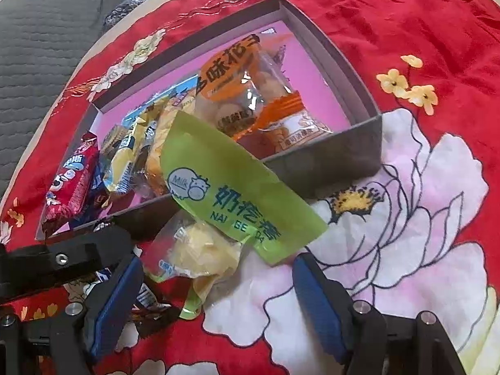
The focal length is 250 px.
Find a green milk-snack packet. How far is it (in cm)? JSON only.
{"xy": [214, 178], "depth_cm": 11.2}
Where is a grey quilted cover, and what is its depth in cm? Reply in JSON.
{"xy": [18, 73], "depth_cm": 60.2}
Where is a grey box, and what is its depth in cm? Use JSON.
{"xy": [348, 154], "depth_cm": 10.5}
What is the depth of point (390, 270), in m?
0.08
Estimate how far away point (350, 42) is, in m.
0.16
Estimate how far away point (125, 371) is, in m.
0.12
